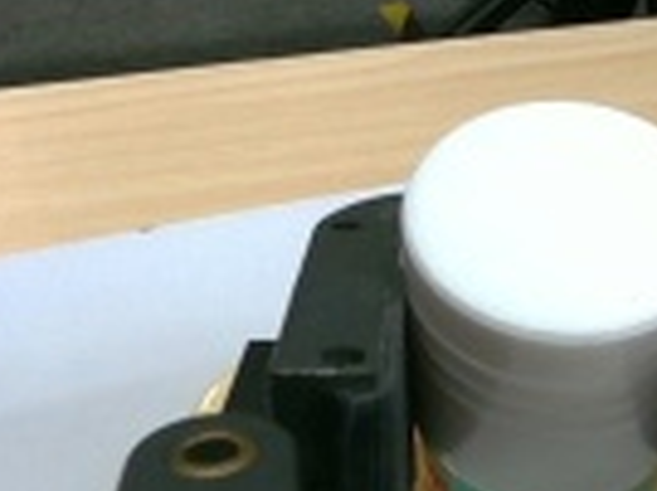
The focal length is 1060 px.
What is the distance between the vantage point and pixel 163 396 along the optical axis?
287 millimetres

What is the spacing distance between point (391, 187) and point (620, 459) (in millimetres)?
304

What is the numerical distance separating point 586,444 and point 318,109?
339 millimetres

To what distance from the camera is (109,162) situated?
37.6 centimetres

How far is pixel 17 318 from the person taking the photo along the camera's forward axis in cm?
29.8

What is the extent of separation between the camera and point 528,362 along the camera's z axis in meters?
0.083

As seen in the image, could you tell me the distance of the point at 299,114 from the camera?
414 mm

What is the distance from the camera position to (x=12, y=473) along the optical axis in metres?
0.265

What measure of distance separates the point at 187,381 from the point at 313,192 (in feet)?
0.364

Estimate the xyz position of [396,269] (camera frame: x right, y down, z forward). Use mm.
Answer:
(6, 2, 92)

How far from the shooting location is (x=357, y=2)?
1708 mm

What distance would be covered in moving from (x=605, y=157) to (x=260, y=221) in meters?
0.253

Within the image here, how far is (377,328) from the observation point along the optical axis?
0.273 ft

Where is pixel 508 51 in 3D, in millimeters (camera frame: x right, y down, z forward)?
(82, -89, 472)

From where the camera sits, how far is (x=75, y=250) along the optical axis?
31.9 centimetres

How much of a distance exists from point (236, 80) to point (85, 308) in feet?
0.488

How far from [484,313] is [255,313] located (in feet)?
0.767

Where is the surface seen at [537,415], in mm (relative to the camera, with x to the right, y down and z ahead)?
(17, 14, 86)
